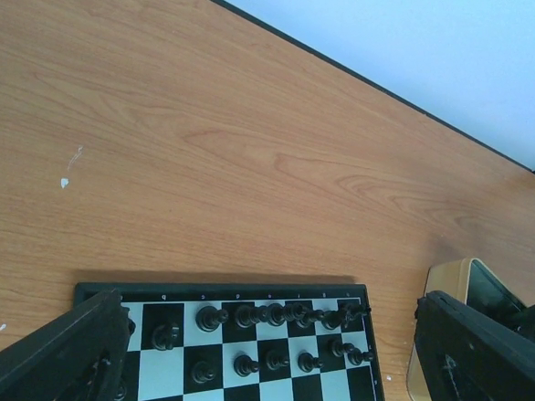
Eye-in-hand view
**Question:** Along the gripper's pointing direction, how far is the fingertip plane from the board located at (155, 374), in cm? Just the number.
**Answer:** 9.8

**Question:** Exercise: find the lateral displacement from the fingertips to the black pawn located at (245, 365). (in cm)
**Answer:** left: 2.0

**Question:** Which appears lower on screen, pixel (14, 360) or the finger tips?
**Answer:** Pixel (14, 360).

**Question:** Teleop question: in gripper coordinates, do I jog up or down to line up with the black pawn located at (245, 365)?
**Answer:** down

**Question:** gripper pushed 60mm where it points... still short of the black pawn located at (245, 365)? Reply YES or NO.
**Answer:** YES.

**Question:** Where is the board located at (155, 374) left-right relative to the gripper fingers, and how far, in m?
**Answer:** left: 0.081

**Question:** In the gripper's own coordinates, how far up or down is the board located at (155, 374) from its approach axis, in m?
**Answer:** down: 0.156

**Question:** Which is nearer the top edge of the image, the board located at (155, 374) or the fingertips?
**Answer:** The fingertips.

